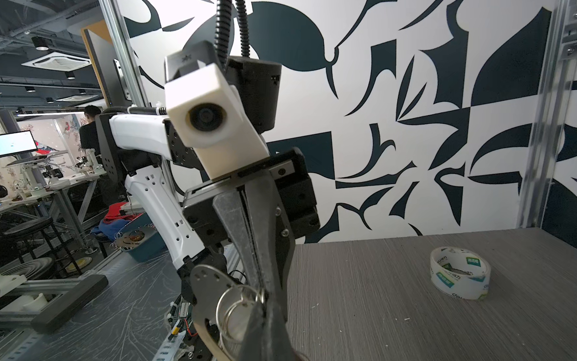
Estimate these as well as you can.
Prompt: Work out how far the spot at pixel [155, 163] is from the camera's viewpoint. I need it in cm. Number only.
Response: 42.7

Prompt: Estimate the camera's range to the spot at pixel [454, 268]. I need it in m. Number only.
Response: 0.501

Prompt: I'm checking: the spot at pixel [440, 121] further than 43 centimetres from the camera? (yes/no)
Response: yes

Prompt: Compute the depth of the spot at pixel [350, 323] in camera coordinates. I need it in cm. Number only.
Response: 41.3

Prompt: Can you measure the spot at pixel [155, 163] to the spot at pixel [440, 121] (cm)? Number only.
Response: 68.6

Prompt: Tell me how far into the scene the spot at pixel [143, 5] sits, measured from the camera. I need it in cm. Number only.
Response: 58.2

